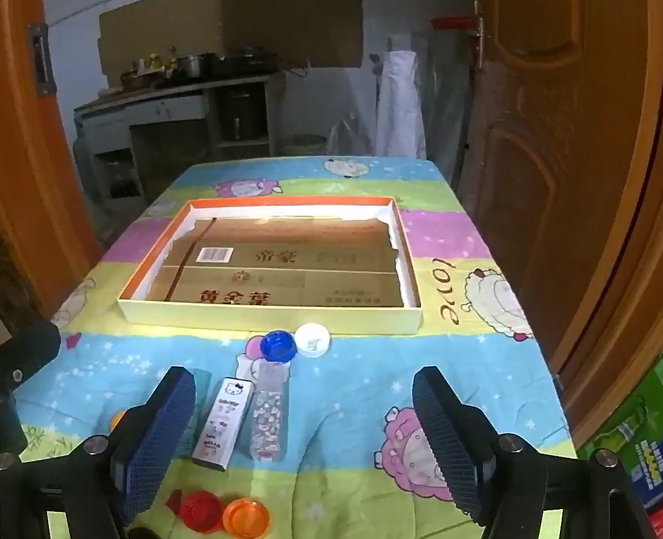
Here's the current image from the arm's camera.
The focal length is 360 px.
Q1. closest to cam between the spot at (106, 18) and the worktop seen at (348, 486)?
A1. the worktop seen at (348, 486)

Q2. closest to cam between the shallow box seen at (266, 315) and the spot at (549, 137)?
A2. the shallow box seen at (266, 315)

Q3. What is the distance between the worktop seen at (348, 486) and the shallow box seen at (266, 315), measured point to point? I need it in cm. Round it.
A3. 16 cm

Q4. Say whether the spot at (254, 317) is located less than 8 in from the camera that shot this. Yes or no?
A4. no

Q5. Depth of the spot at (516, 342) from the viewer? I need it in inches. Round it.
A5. 12 in

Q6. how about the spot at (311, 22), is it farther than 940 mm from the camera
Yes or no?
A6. yes

